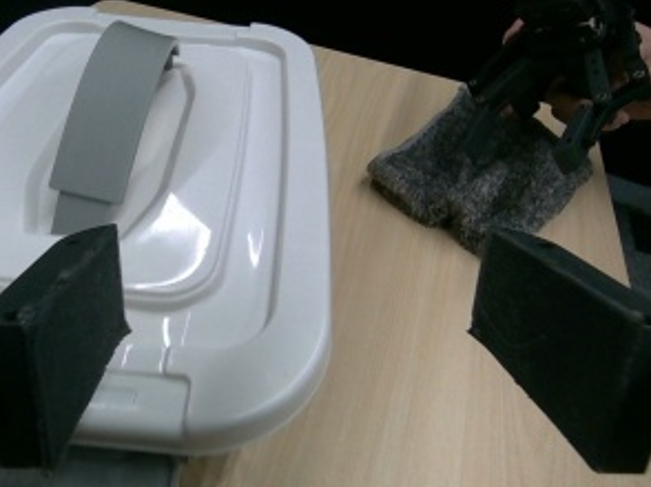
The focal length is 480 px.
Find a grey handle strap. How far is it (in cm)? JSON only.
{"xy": [109, 111], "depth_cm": 16.2}
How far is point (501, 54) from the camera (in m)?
0.36
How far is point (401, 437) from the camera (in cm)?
25.2
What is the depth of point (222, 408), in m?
0.12
